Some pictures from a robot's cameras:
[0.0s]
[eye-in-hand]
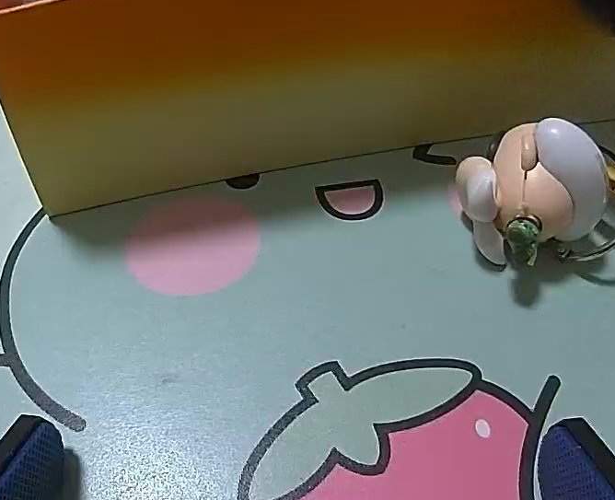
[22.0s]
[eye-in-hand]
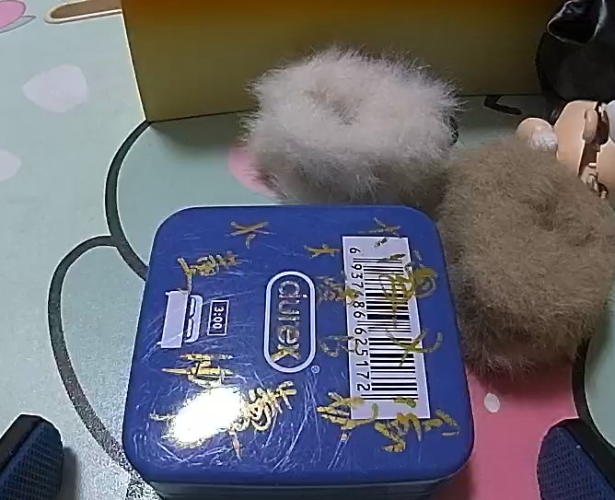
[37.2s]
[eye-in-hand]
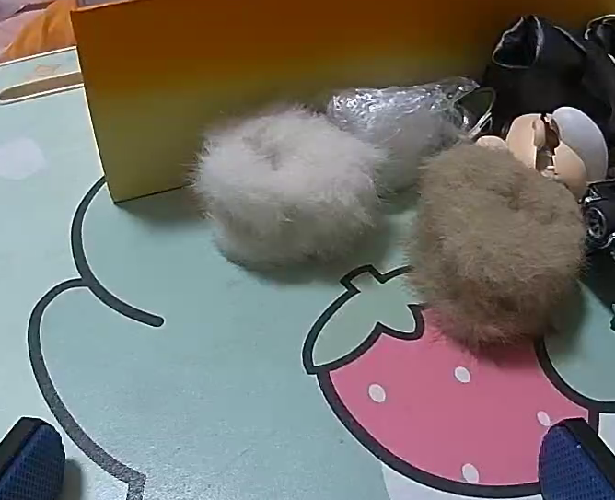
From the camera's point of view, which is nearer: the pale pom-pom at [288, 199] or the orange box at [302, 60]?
The pale pom-pom
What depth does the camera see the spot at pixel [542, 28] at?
167 mm
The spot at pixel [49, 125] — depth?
230 mm
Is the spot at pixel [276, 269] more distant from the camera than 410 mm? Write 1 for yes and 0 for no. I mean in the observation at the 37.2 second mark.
0
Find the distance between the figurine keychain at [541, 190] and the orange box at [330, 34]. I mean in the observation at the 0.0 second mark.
74 mm
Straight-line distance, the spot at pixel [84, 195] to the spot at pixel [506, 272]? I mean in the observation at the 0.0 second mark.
137 mm
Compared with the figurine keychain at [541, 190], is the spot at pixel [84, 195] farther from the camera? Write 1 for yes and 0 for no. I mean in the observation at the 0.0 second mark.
1
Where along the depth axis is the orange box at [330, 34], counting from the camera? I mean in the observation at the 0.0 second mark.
154 mm
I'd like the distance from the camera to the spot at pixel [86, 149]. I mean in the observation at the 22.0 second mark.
192 mm
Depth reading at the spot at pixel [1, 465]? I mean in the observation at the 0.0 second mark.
91 mm
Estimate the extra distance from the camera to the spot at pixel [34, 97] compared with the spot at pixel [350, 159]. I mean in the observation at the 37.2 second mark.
101 mm
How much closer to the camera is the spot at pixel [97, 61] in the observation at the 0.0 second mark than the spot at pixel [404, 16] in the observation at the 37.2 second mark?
29 mm
